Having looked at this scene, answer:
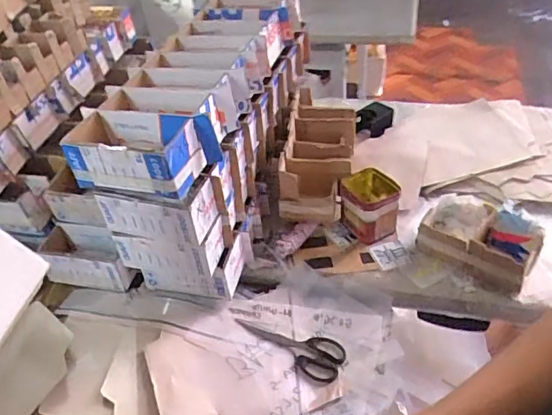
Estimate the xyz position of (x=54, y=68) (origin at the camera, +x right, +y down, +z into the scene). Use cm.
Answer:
(-43.2, -27.1, 97.9)

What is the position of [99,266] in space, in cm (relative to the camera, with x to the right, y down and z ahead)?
(-29.2, 9.7, 83.2)

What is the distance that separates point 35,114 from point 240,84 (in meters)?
0.416

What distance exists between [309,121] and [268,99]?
0.585 feet

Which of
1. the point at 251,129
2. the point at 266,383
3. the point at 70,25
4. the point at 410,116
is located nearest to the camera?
the point at 266,383

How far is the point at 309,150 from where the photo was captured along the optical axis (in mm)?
973

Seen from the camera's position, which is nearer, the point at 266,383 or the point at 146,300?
the point at 266,383

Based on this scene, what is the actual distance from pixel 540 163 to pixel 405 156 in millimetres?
256

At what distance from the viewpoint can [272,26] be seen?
2.980ft

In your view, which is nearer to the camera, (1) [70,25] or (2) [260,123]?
(2) [260,123]

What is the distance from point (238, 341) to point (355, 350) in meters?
0.184

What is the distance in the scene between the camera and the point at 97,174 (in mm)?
661

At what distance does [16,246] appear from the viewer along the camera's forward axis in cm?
30.0

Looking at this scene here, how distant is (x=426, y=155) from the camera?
1057 mm

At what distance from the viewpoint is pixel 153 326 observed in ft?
2.633

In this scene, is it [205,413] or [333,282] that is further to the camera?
[333,282]

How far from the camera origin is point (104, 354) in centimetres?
78.3

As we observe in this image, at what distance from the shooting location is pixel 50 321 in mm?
815

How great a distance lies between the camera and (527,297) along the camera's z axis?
79.7cm

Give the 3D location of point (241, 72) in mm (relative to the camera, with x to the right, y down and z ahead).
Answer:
(-52, -204, 763)

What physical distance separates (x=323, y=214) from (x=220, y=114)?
28.2cm

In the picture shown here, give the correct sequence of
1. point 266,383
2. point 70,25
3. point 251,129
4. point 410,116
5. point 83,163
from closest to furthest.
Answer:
point 83,163 → point 266,383 → point 251,129 → point 70,25 → point 410,116

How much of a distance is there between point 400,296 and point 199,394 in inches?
14.01
